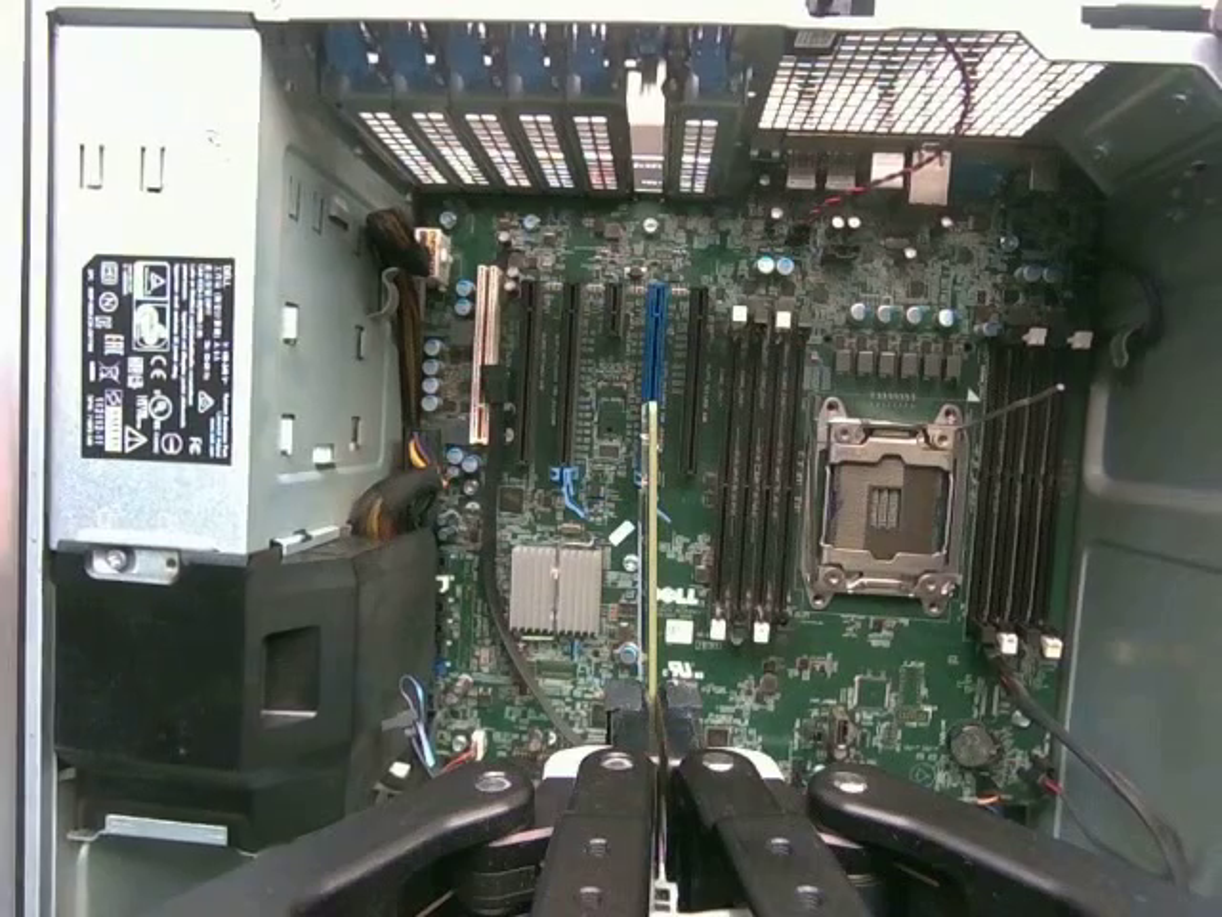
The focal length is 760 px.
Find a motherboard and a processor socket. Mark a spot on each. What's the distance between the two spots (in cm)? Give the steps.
Motherboard: at (787, 482), depth ≈ 36.4 cm
Processor socket: at (884, 482), depth ≈ 36.1 cm
Difference across the image ≈ 4.6 cm
Depth difference = 36.4 - 36.1 = 0.3 cm
Straight-line distance = √(difference across the image² + depth difference²) = √(4.6² + 0.3²) = 4.6 cm
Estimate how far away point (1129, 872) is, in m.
0.08
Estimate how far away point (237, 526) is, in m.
0.24
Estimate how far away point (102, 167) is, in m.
0.23
